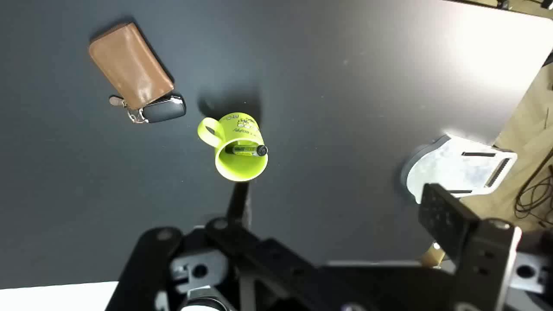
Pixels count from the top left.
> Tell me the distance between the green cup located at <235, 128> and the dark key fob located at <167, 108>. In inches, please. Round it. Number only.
5
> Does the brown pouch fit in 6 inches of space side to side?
yes
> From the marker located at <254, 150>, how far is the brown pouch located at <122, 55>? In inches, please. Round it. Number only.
10
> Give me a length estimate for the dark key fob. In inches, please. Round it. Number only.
3
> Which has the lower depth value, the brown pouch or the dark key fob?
brown pouch
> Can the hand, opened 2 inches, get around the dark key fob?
yes
